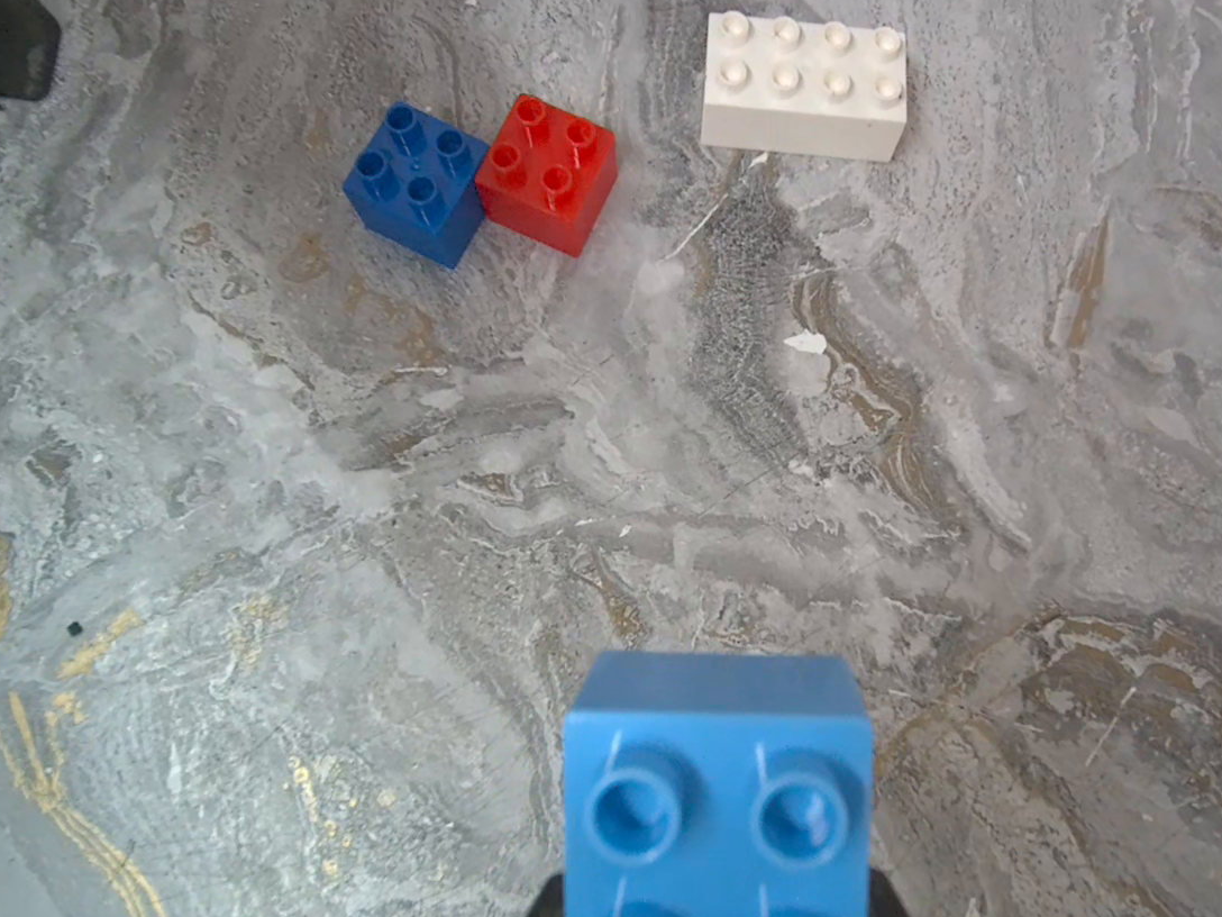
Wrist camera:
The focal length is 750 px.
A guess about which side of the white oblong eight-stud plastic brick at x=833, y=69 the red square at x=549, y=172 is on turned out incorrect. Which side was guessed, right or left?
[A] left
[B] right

[B]

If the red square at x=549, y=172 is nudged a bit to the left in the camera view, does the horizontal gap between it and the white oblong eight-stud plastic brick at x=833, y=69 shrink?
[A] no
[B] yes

[A]

